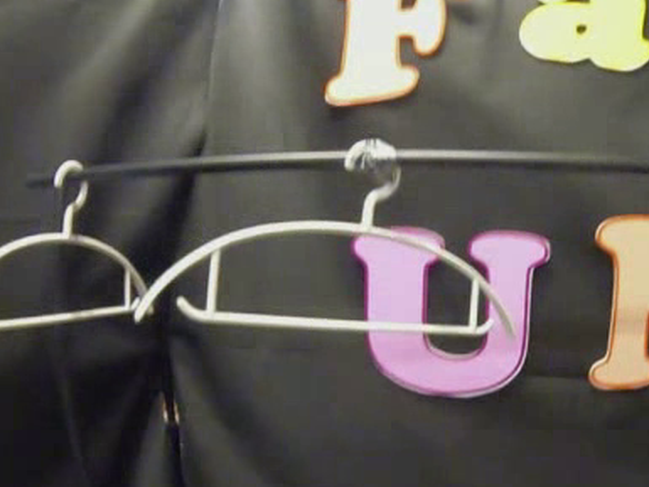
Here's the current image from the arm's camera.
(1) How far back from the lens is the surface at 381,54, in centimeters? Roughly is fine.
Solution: 89 cm.
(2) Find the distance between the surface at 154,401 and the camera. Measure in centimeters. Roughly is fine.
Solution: 87 cm.
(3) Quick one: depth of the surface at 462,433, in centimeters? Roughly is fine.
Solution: 76 cm.
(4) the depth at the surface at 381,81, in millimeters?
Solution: 880 mm.
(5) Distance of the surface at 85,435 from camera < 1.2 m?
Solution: Yes.
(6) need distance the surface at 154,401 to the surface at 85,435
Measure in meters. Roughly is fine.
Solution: 0.18 m.
